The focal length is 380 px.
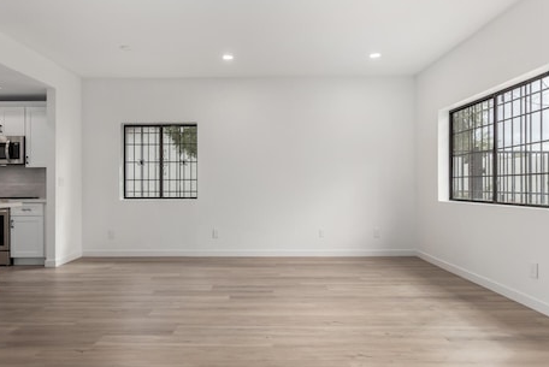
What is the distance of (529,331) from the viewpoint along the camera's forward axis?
3.03 metres

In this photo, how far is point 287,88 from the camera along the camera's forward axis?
6.18 metres

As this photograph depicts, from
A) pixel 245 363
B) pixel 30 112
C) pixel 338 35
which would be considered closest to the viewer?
pixel 245 363

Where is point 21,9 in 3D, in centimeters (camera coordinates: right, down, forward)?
(-246, -169, 361)

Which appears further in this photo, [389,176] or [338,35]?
[389,176]

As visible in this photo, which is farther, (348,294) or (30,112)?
(30,112)

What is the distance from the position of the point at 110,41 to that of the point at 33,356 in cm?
354

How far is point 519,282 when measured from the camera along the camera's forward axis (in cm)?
380

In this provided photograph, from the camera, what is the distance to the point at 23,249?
5.37 m

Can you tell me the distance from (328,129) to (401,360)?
4208 mm

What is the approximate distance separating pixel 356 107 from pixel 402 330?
3.98 meters

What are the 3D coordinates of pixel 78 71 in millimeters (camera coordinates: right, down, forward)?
(-2983, -1707, 5722)

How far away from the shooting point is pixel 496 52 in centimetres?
412

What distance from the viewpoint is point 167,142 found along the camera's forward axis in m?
6.36

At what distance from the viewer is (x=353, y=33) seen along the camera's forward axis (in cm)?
441

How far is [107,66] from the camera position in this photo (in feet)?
18.1

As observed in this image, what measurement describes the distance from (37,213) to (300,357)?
4.61 meters

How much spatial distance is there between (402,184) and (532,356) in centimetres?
383

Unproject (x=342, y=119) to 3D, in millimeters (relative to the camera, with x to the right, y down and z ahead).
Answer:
(1076, -1021, 6199)

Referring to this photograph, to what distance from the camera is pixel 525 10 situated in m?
3.67

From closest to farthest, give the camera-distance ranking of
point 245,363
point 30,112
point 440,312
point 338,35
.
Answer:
point 245,363, point 440,312, point 338,35, point 30,112

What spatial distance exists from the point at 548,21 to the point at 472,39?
1.21m

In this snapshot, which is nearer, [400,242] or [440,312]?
[440,312]
